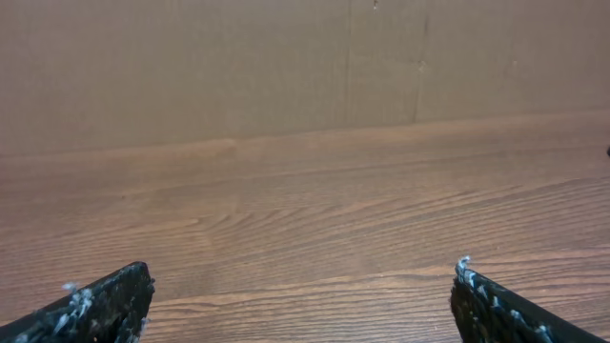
How far are pixel (263, 201) and the plain brown cardboard wall at (191, 66) from each other? No need to be exact. Tell me briefly.
They're about 0.30 m apart.
closest to cam between pixel (488, 46) and pixel (263, 201)? Tell me briefly.
Pixel (263, 201) sits closer.
Depth reading at the plain brown cardboard wall at (191, 66)? No need to be exact. Tell me briefly.
Depth: 0.54 m.
I need the actual distance from pixel (422, 43) to pixel (205, 113), not the on-screen one. No need to be exact. Tell me briefly.
Approximately 0.43 m.
From where this photo was taken, how far away is pixel (205, 113)? No need to be exact. Tell me briefly.
Roughly 0.59 m from the viewpoint.
Could you figure out which of pixel (136, 293) and pixel (345, 51) is farther away? Tell me briefly.
The more distant is pixel (345, 51).
How far is pixel (345, 51) to pixel (136, 293)? No need to be exact. Tell me briefly.
About 0.55 m apart.
Which one's further back, pixel (422, 43) or pixel (232, 232)? Tell me briefly.
It's pixel (422, 43).
